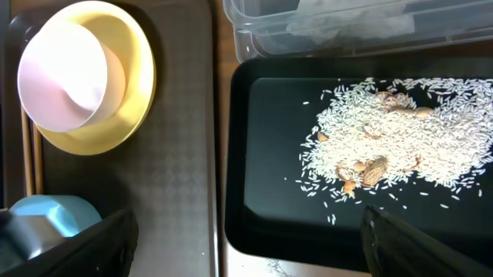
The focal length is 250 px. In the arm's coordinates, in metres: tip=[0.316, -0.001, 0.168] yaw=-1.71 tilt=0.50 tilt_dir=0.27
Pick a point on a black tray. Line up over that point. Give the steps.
Black tray: pixel (262, 154)
Where the gripper would land: (279, 175)
Error right in the image ≈ -0.019 m
Error up in the image ≈ 0.022 m
Image right, in the arm's axes = (cos(yaw), sin(yaw)) = (cos(-1.71), sin(-1.71)) = (-0.139, -0.990)
Image up, in the arm's axes = (-sin(yaw), cos(yaw)) = (0.990, -0.139)
Move = error right × image right + error up × image up = -0.019 × (-0.139, -0.990) + 0.022 × (0.990, -0.139) = (0.024, 0.016) m
New position = tip + move = (0.316, -0.001) + (0.024, 0.016) = (0.340, 0.015) m
Length of the move = √(0.024² + 0.016²) = 0.029 m
Lined up before moving (within 0.02 m)? 0.029 ≥ 0.02, so no
